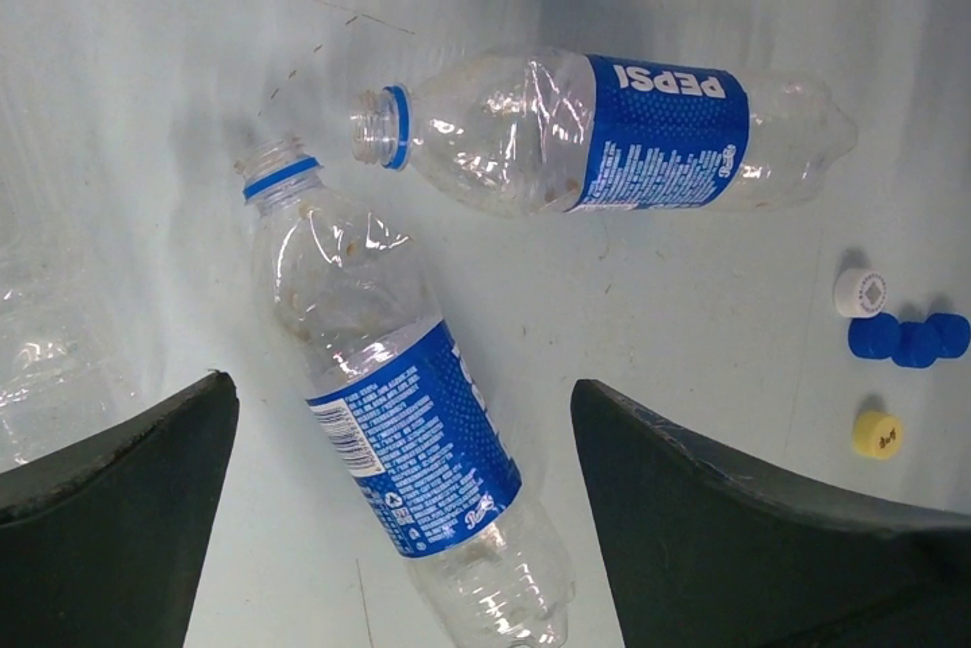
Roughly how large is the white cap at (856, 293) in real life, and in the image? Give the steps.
Physical size ≈ 3.1 cm
Endpoints: (834, 293), (886, 293)
Apparent size = 886 - 834 = 52 px
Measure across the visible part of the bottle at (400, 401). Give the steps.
Physical size ≈ 5.9 cm
Endpoints: (328, 437), (466, 369)
Apparent size = sqrt((466 - 328)^2 + (437 - 369)^2) = 154 px
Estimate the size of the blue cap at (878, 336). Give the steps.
Physical size ≈ 3.0 cm
Endpoints: (848, 336), (900, 336)
Apparent size = 900 - 848 = 52 px
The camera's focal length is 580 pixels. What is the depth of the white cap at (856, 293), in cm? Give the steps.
Distance = focal length * physical size / apparent size = 580 * 3.1 / 52 = 34.6 cm
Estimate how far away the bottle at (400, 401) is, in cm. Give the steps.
Distance = focal length * physical size / apparent size = 580 * 5.9 / 154 = 22.2 cm
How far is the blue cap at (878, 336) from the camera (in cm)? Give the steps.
Distance = focal length * physical size / apparent size = 580 * 3.0 / 52 = 33.5 cm
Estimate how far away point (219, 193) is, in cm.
23.1
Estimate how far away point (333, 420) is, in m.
0.215
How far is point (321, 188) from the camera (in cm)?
21.7
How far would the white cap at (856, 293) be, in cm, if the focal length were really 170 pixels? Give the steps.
Distance = focal length * physical size / apparent size = 170 * 3.1 / 52 = 10.1 cm
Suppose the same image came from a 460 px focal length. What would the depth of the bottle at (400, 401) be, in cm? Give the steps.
Distance = focal length * physical size / apparent size = 460 * 5.9 / 154 = 17.6 cm
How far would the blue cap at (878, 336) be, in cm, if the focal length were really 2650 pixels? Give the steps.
Distance = focal length * physical size / apparent size = 2650 * 3.0 / 52 = 152.9 cm
